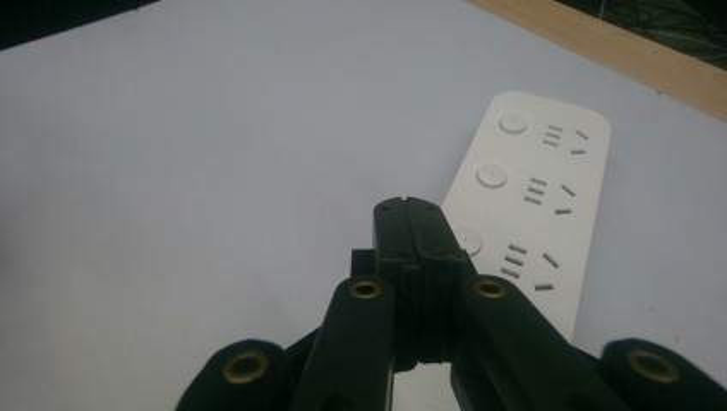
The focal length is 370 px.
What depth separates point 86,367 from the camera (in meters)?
0.171

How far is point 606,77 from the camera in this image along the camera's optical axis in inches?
10.76

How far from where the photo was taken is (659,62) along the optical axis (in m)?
0.282

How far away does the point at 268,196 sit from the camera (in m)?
0.224

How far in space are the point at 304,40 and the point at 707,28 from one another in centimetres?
180.6

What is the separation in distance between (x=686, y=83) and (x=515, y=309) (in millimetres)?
308

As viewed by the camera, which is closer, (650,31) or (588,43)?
(588,43)

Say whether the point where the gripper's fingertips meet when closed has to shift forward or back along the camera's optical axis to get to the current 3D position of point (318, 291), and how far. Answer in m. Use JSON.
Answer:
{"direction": "forward", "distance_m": 0.075}

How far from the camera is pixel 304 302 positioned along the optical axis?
18.5cm

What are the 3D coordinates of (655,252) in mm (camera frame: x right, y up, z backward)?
(152, -24, -192)

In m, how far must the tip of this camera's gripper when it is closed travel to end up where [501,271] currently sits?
0.069

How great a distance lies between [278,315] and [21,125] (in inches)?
10.05

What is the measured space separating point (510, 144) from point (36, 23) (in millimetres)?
451

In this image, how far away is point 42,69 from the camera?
313 mm

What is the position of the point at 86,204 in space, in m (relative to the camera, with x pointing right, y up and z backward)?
(-0.169, 0.001, -0.227)

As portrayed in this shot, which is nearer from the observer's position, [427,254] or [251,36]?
[427,254]

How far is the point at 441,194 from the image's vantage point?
0.719ft

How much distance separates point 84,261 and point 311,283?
0.128 meters

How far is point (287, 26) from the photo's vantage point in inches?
13.24

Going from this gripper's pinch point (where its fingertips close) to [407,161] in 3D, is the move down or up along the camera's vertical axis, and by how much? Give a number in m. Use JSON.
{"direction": "up", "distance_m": 0.036}

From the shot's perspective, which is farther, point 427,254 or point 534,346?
point 427,254

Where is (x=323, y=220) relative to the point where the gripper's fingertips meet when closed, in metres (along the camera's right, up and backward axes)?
(-0.031, 0.001, -0.100)

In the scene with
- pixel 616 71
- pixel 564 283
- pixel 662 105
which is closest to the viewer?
pixel 564 283

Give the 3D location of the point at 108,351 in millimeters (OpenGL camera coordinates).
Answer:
(-120, -69, -175)

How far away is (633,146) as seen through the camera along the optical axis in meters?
0.234

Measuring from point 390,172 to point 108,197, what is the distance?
0.574 feet

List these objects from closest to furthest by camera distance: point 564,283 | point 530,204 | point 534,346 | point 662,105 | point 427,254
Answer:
1. point 534,346
2. point 427,254
3. point 564,283
4. point 530,204
5. point 662,105
